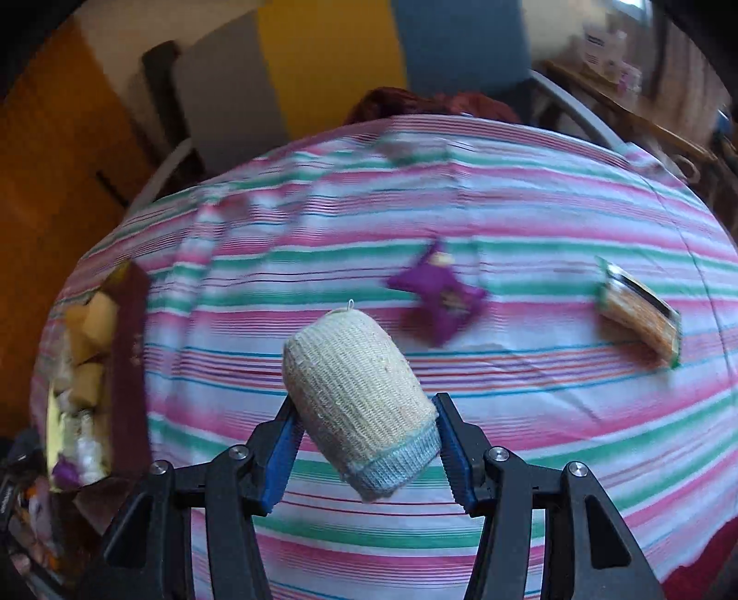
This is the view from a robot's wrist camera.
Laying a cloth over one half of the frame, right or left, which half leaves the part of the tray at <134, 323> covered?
Left.

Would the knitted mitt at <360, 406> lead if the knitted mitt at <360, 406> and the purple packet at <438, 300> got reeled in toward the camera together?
Yes.

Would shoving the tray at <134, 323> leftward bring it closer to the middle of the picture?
No.

